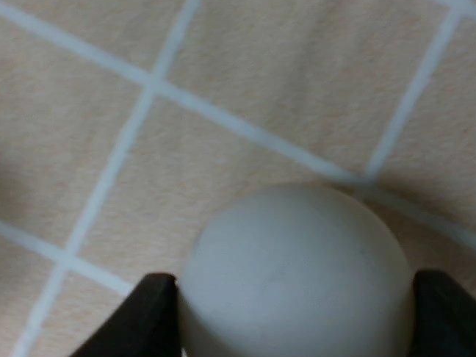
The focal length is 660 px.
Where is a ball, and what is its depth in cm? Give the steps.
Position in the image: (297, 278)
Opposite edges: (180, 293), (410, 293)
Span in the image = 410 - 180 = 230 px
Real span ~ 3.6 cm
Distance from the camera = focal length * real span / span in the image = 660 * 3.6 / 230 = 10.3 cm
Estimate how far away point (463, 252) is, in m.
0.131
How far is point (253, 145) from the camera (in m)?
0.132
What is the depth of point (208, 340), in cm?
10.1
